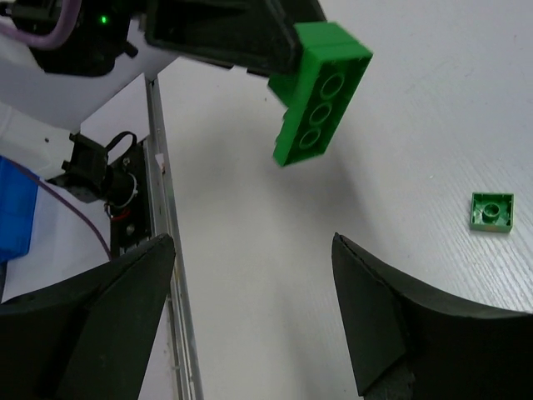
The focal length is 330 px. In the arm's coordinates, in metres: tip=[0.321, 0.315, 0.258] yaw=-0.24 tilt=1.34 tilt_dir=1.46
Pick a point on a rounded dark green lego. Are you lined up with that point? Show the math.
Rounded dark green lego: pixel (311, 137)
Where the gripper would land, going straight down: (369, 303)
Gap right in the image ≈ 0.028 m, ignoring height (the point only appears left of the landing spot because of the viewpoint)
Gap up in the image ≈ 0.054 m
Image right, in the arm's axes = (cos(yaw), sin(yaw)) = (cos(-0.24), sin(-0.24)) = (0.971, -0.238)
Image up, in the arm's axes = (-sin(yaw), cos(yaw)) = (0.238, 0.971)
Move = gap right · image right + gap up · image up = 0.028 · (0.971, -0.238) + 0.054 · (0.238, 0.971) = (0.040, 0.046) m
Goal = tip + move = (0.321, 0.315) + (0.040, 0.046) = (0.361, 0.361) m
Distance to move = √(0.040² + 0.046²) = 0.061 m
Lined up (within 0.02 m)? 0.061 ≥ 0.02, so no
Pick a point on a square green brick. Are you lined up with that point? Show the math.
Square green brick: pixel (491, 208)
Where the gripper would land, going straight down: (369, 303)
Gap right in the image ≈ 0.126 m
Gap up in the image ≈ 0.076 m
Image right, in the arm's axes = (cos(yaw), sin(yaw)) = (cos(-0.24), sin(-0.24)) = (0.971, -0.238)
Image up, in the arm's axes = (-sin(yaw), cos(yaw)) = (0.238, 0.971)
Move = gap right · image right + gap up · image up = 0.126 · (0.971, -0.238) + 0.076 · (0.238, 0.971) = (0.140, 0.044) m
Goal = tip + move = (0.321, 0.315) + (0.140, 0.044) = (0.461, 0.359) m
Distance to move = √(0.140² + 0.044²) = 0.147 m
Lined up (within 0.02 m)? 0.147 ≥ 0.02, so no
